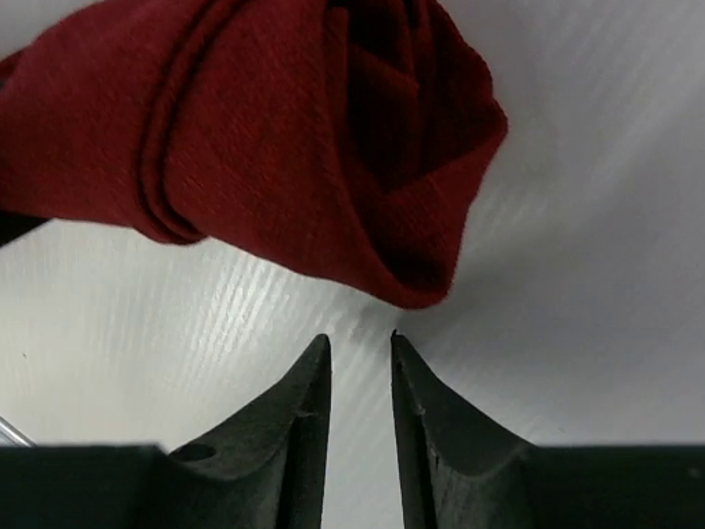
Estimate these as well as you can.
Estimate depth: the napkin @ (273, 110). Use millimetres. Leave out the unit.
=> 83
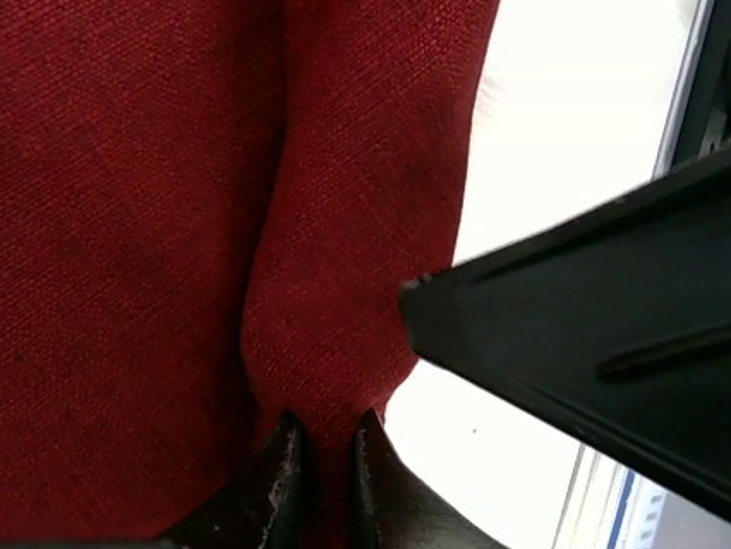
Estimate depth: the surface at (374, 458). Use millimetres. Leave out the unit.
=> 112
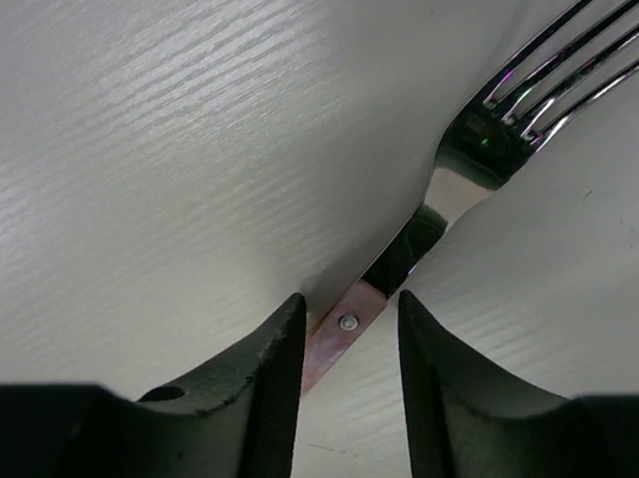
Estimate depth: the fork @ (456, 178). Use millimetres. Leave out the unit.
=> 130
